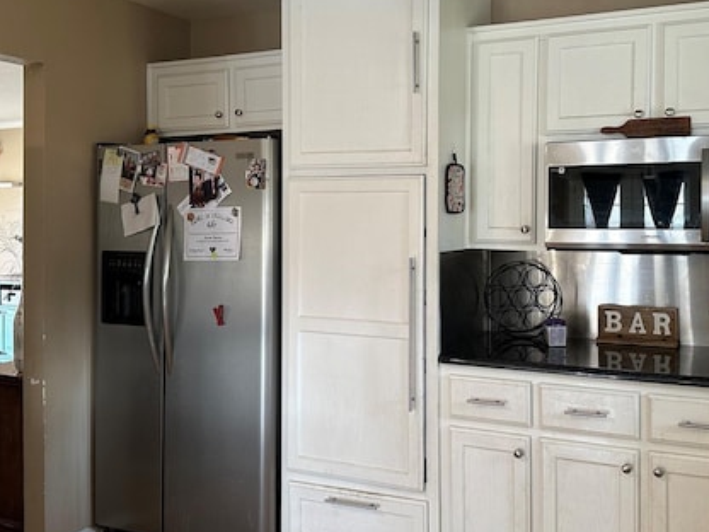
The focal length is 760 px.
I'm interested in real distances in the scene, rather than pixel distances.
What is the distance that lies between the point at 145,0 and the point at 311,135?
48.8 inches

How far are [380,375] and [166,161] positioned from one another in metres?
1.24

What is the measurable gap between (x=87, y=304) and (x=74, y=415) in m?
0.47

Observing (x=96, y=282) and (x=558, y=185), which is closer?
(x=558, y=185)

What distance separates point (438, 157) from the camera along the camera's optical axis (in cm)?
269

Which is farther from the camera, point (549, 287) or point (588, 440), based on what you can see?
point (549, 287)

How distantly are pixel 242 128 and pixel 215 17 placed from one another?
2.63 ft

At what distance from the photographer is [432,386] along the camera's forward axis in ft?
9.00

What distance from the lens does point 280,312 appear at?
119 inches

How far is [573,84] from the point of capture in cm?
273

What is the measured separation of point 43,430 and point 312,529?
117 cm

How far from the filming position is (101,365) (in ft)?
10.9

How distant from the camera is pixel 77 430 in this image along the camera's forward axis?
131 inches

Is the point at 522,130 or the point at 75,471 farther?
the point at 75,471

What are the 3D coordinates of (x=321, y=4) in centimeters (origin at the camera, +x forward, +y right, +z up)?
(284, -13, 100)

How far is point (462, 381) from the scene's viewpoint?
2.70 metres

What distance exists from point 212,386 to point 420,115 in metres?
1.35

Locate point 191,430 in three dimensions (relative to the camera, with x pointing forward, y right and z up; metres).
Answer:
(3.13, -0.65, -0.66)

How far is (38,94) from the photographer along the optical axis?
10.3 ft

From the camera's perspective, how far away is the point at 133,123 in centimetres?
353

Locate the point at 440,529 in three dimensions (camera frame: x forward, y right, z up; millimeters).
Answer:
(2772, 313, -945)
